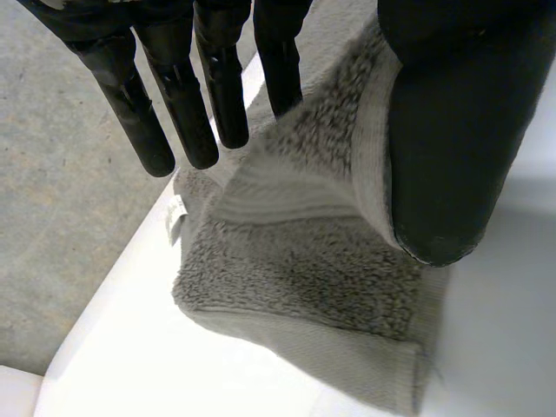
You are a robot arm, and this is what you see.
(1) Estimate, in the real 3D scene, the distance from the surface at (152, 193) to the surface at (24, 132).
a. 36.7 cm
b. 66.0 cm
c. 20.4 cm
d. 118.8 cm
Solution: c. 20.4 cm
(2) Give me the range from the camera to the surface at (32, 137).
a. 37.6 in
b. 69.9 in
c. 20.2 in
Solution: c. 20.2 in
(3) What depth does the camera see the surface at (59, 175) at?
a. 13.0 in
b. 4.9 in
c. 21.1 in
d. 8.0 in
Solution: c. 21.1 in
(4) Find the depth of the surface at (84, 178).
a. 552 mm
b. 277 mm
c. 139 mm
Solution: a. 552 mm
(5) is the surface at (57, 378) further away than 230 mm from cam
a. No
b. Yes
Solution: b. Yes
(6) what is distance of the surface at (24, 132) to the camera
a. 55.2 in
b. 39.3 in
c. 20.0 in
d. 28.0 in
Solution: c. 20.0 in
